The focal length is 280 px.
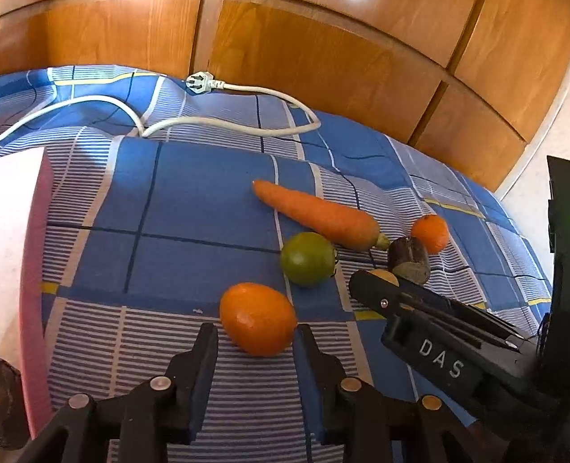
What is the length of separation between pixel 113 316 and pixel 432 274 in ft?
0.834

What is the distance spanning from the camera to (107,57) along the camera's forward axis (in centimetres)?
26.3

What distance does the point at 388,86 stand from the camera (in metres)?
0.382

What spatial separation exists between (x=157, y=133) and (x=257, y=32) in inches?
8.22

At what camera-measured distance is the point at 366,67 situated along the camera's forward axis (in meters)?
0.354

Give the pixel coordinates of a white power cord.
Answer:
(196, 121)

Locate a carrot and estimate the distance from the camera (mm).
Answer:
(321, 216), 202 mm

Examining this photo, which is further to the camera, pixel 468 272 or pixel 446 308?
pixel 468 272

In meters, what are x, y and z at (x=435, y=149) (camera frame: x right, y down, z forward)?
(0.309, -0.171, 0.486)

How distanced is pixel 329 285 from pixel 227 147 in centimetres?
14.7

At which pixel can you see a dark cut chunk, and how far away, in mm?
(409,260), 184 mm

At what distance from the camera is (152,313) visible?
12.6 cm

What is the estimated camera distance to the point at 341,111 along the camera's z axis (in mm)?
407

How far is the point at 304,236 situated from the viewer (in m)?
0.168

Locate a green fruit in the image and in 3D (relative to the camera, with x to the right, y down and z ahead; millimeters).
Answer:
(307, 258), at (13, 16, 161)

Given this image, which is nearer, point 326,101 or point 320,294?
point 320,294

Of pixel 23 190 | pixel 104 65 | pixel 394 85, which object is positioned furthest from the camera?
pixel 394 85

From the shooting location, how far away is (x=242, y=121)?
0.921ft

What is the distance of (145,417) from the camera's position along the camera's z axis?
0.052 meters

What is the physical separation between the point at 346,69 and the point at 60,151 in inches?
14.89

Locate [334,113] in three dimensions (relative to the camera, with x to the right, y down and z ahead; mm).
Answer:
(82, -188, 409)
